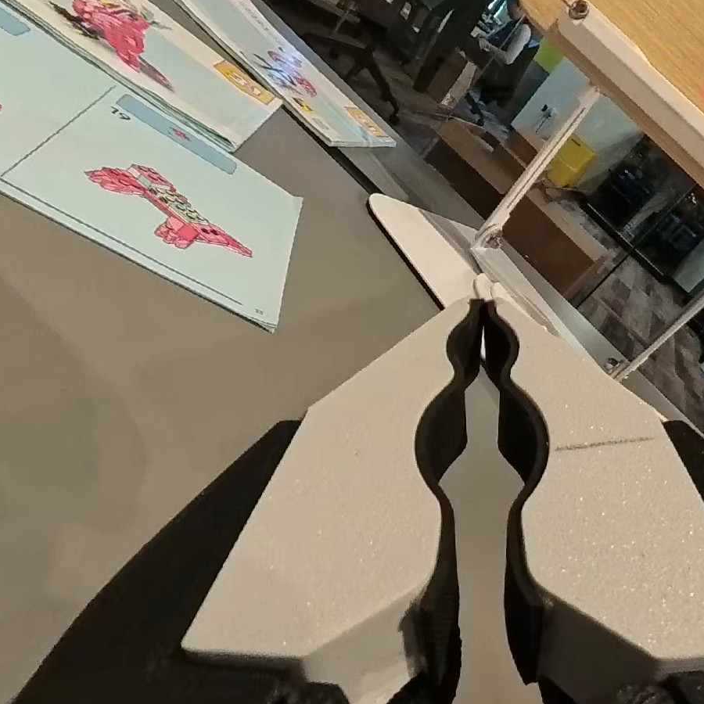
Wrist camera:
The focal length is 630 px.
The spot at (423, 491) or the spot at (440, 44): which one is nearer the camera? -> The spot at (423, 491).
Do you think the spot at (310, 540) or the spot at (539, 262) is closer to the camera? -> The spot at (310, 540).
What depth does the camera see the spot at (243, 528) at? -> 3.3 in.
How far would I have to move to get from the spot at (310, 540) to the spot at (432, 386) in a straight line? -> 1.4 in.
